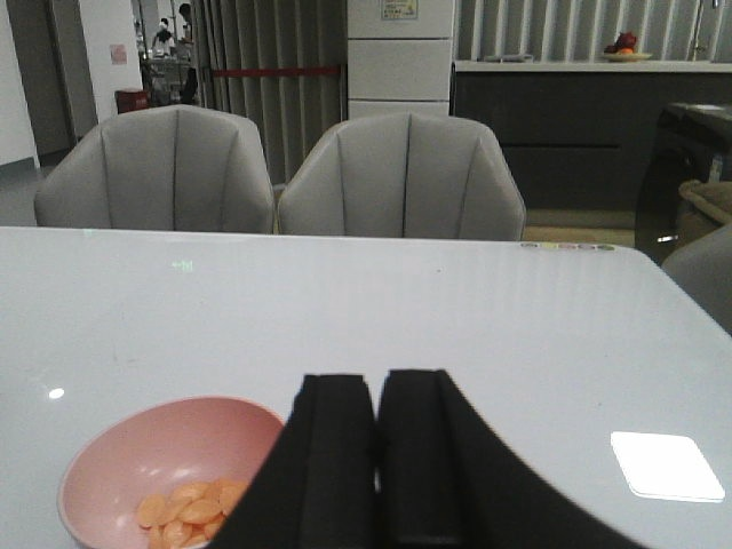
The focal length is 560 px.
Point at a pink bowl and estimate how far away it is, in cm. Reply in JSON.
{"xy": [172, 445], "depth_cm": 39.4}
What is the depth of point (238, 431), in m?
0.400
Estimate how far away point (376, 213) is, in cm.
118.1
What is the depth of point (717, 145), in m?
1.638
